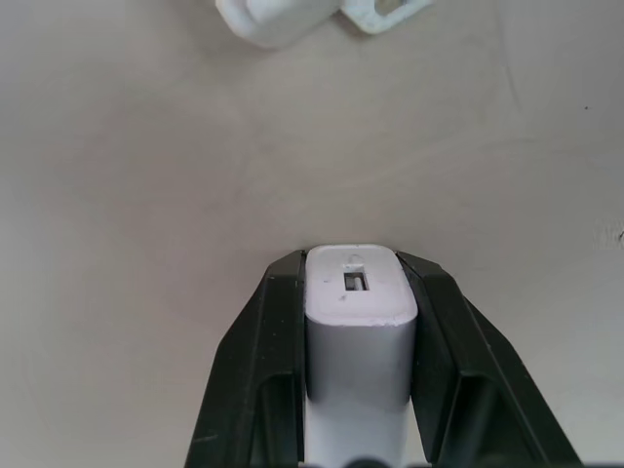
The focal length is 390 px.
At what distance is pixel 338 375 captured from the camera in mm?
76

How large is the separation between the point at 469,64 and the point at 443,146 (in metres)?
0.020

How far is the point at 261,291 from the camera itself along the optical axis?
0.256 feet

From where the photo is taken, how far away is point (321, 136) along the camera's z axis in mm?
95

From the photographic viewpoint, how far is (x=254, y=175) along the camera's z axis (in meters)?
0.099

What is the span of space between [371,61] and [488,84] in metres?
0.029

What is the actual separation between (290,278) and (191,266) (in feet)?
0.133

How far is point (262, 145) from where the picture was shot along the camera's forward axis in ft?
0.314

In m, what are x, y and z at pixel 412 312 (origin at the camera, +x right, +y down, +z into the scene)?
(0.019, 0.015, 0.074)

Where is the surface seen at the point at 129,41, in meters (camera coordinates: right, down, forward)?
(-0.041, -0.044, 0.085)

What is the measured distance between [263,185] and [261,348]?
48 mm

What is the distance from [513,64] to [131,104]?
3.59 inches

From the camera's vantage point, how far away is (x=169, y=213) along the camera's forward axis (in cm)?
10.2

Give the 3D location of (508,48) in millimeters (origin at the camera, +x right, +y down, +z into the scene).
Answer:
(45, -43, 87)

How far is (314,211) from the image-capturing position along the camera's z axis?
102mm

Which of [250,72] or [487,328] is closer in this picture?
[487,328]

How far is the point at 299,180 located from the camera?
0.099 metres

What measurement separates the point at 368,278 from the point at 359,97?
0.043m

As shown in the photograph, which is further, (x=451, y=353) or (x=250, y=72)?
(x=250, y=72)

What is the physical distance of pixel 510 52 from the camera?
0.088 m
